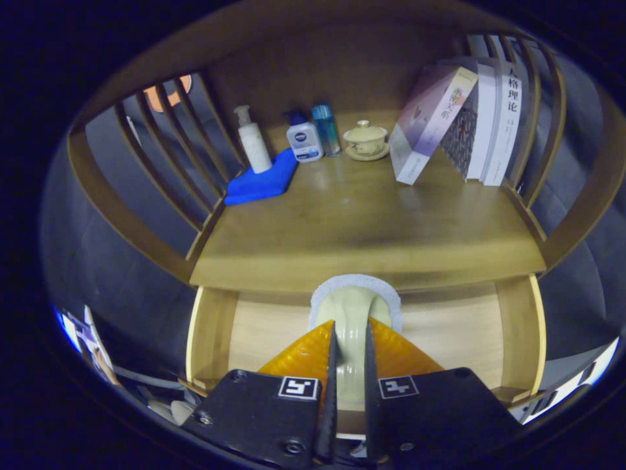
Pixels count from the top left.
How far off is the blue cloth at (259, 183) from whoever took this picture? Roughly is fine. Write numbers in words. Thirty-eight centimetres.
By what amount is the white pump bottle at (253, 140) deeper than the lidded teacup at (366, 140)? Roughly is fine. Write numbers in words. Six centimetres.
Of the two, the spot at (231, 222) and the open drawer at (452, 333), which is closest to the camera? The open drawer at (452, 333).
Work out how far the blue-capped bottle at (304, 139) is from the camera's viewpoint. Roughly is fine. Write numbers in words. Thirty-seven centimetres.
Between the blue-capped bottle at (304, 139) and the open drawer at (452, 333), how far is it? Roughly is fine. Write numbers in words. Forty-seven centimetres.
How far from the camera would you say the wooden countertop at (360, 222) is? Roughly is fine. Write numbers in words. Twenty-eight centimetres.
